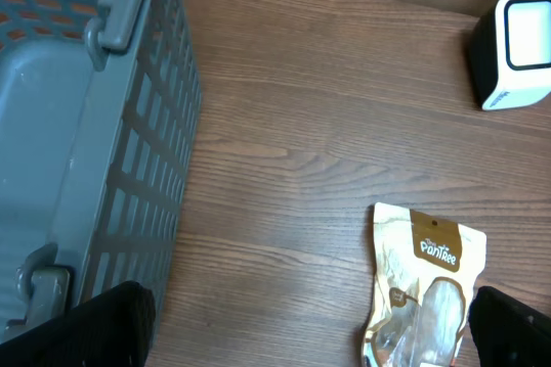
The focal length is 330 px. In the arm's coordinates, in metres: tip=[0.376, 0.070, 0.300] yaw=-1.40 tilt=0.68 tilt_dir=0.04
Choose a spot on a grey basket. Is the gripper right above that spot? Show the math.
Grey basket: pixel (83, 223)
Going straight down, the gripper lands at: (280, 268)
Gap right in the picture ≈ -0.093 m
Gap up in the picture ≈ 0.026 m
Picture right, in the arm's axes = (cos(yaw), sin(yaw)) = (cos(-1.40), sin(-1.40)) = (0.170, -0.985)
Picture up, in the arm's axes = (-sin(yaw), cos(yaw)) = (0.985, 0.170)
Move = gap right · picture right + gap up · picture up = -0.093 · (0.170, -0.985) + 0.026 · (0.985, 0.170) = (0.010, 0.096) m
New position = tip + move = (0.376, 0.070) + (0.010, 0.096) = (0.386, 0.166) m
Distance to move = √(0.010² + 0.096²) = 0.097 m
Lined up (within 0.02 m)? 0.097 ≥ 0.02, so no
